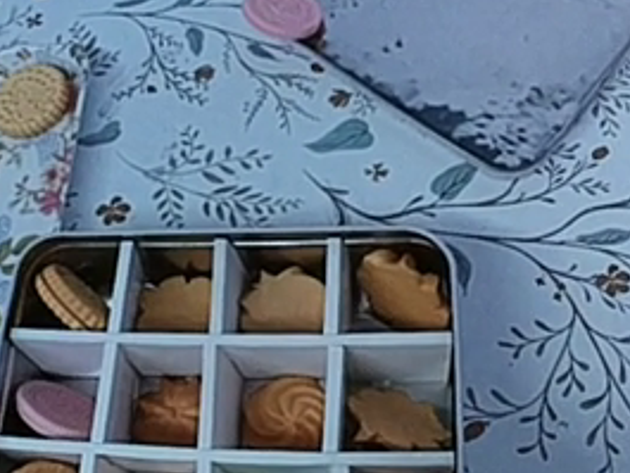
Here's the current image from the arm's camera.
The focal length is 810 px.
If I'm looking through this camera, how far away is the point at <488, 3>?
16.9 inches
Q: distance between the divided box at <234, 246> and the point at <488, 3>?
8.2 inches
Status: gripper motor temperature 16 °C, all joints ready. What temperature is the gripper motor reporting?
16 °C
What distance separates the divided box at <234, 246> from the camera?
13.0 inches
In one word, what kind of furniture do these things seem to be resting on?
Table
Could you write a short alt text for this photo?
Assorted biscuits sit in a compartmented tin on a cloth with a leafy floral print.
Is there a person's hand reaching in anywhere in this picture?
No, there isn't.
